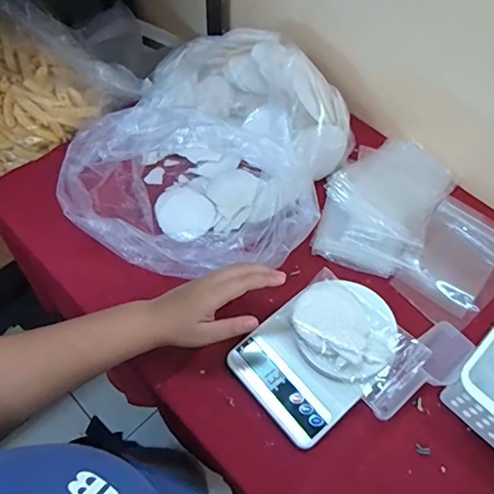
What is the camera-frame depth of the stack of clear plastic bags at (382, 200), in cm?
64.4
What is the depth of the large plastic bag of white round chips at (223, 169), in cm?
60.7
